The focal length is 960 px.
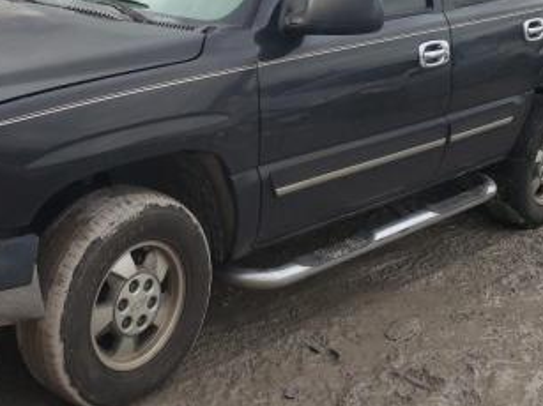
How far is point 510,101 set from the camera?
482 centimetres

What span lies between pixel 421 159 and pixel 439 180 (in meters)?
0.31

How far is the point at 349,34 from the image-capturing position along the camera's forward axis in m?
3.53

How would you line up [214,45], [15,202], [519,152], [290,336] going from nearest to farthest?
[15,202]
[214,45]
[290,336]
[519,152]

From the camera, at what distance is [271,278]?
3.67 metres

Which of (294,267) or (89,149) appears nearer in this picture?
(89,149)

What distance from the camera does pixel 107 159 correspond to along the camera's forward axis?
300cm

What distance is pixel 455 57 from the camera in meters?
4.31

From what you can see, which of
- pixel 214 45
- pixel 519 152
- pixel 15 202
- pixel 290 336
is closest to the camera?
pixel 15 202

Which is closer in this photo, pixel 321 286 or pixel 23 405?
pixel 23 405

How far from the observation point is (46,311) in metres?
2.96

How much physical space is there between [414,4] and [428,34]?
0.15m

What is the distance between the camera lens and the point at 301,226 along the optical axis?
152 inches

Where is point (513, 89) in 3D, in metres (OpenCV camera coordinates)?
(1.19, -0.56, 4.82)

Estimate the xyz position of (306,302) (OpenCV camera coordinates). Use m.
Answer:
(0.15, 0.45, 4.35)

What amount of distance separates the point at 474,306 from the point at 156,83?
80.2 inches

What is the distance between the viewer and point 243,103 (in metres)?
3.38

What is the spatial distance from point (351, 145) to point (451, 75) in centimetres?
72

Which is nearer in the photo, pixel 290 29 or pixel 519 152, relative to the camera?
pixel 290 29

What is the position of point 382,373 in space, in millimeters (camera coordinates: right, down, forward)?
(422, 652, 3765)

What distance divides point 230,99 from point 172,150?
0.30 m

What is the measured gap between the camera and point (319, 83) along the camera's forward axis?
12.0ft

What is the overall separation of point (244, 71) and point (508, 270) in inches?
83.9
